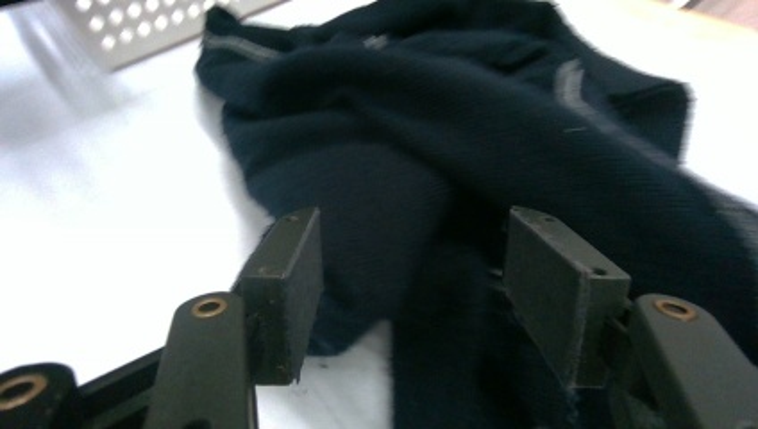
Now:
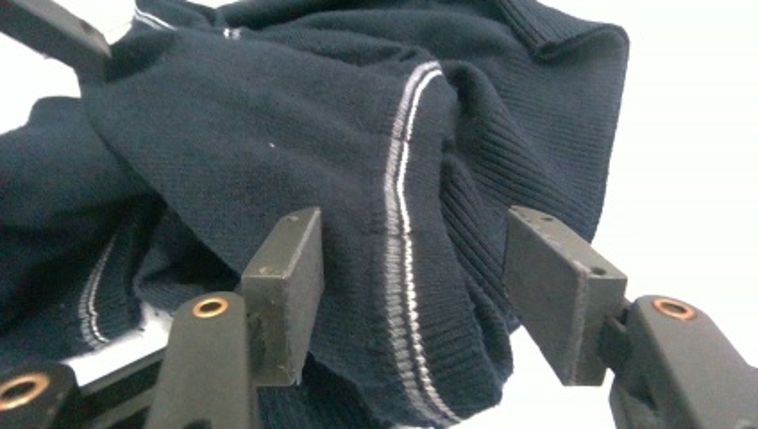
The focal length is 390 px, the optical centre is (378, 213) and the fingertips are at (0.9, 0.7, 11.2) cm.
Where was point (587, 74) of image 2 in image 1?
[649, 129]
